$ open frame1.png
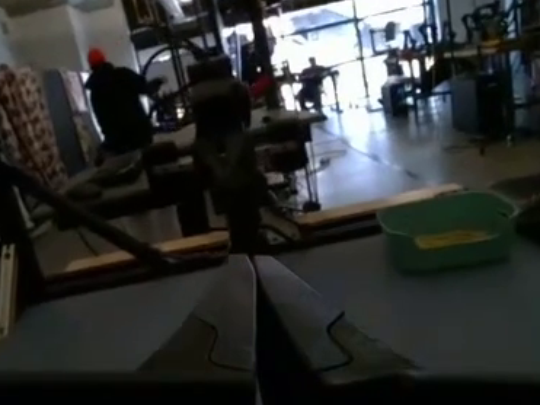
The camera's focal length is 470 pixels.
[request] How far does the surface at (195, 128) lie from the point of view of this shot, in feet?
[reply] 1.8
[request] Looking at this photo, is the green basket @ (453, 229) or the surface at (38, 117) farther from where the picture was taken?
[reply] surface at (38, 117)
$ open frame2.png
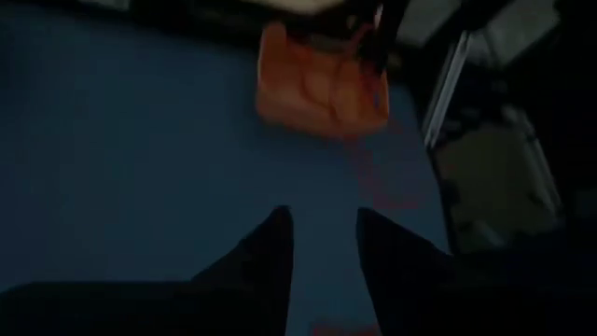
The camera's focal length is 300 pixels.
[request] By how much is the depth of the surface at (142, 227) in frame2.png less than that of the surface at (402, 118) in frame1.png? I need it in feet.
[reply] 17.3
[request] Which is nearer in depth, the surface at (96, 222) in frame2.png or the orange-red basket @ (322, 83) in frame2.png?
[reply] surface at (96, 222) in frame2.png
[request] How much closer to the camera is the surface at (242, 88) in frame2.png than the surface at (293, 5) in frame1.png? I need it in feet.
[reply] 14.7
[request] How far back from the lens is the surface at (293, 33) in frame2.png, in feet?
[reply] 1.2
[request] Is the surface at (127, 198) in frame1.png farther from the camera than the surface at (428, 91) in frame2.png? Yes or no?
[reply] yes
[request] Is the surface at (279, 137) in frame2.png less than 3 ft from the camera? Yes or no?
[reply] yes
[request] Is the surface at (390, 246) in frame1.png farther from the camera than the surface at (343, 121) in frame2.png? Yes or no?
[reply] yes
